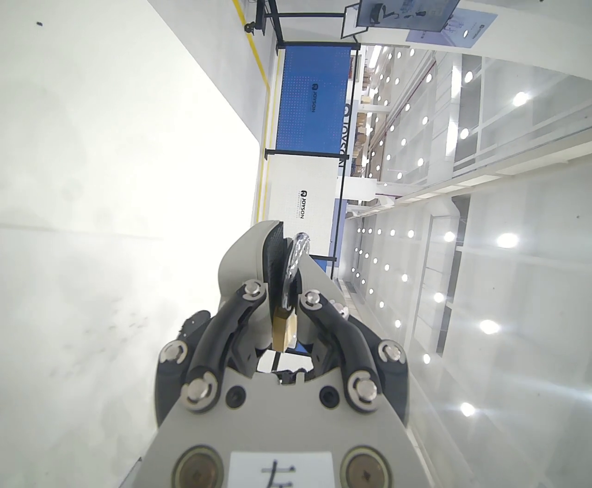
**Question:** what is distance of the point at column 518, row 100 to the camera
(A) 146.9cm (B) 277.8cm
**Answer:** B

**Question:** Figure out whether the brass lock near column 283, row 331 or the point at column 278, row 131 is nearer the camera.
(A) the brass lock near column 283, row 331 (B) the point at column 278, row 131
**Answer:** A

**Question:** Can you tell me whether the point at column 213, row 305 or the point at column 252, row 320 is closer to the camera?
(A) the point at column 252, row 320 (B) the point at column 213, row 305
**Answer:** A

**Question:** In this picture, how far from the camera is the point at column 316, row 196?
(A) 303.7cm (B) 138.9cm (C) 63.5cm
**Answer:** A

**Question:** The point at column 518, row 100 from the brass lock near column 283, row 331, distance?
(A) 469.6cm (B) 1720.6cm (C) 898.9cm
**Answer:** A

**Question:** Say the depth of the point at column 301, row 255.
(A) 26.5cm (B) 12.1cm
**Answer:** B

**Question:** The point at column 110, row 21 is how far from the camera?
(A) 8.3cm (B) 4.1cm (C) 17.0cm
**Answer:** C

